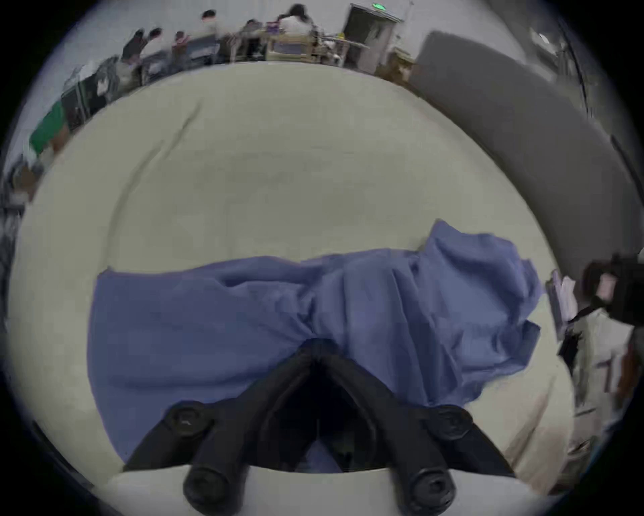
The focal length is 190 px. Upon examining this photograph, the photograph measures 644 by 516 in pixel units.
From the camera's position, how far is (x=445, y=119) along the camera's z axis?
51.3 centimetres

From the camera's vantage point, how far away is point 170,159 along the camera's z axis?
182mm

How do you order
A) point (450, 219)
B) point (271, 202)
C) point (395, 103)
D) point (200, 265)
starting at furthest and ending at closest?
point (395, 103) → point (450, 219) → point (271, 202) → point (200, 265)

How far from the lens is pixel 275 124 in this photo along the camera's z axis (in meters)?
0.244

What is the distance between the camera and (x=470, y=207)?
24.4 centimetres

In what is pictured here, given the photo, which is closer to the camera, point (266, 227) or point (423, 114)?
point (266, 227)

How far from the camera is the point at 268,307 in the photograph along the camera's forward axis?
0.374ft

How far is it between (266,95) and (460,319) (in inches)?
19.73

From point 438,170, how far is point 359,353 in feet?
1.055

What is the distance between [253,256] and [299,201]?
72 mm

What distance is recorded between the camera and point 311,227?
0.169 meters

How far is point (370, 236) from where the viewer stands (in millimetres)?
177

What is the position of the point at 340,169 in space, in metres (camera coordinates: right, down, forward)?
(0.023, -0.107, 0.213)

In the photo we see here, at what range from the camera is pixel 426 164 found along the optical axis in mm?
269

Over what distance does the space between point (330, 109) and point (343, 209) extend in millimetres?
269

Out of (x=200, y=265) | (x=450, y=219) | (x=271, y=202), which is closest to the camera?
(x=200, y=265)

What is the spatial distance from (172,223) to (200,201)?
0.118 feet

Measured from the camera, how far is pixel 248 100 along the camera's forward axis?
0.922 ft

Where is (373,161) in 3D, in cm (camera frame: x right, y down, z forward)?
(7.1, -13.4, 23.5)

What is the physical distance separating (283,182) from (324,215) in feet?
0.195

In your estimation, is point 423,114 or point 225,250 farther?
point 423,114

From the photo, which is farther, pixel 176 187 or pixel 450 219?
pixel 450 219

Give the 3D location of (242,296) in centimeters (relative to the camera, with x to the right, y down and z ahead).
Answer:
(-5.1, 2.4, 11.3)
